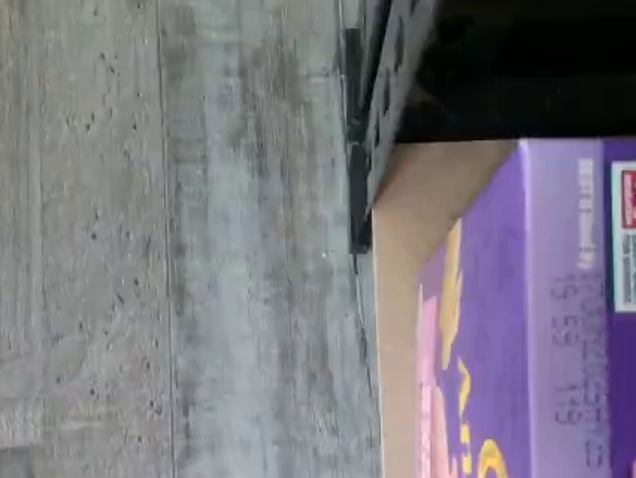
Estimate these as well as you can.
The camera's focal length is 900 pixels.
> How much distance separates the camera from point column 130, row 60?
43.8 centimetres
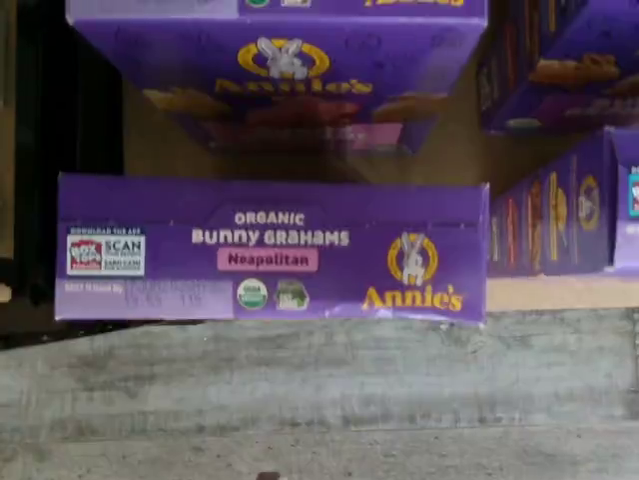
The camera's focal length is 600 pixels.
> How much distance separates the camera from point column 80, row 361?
46.9 centimetres
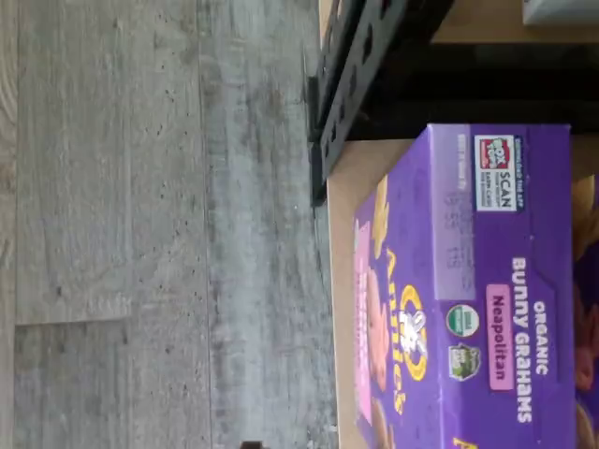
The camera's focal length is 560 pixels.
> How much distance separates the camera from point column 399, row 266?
22.2 centimetres
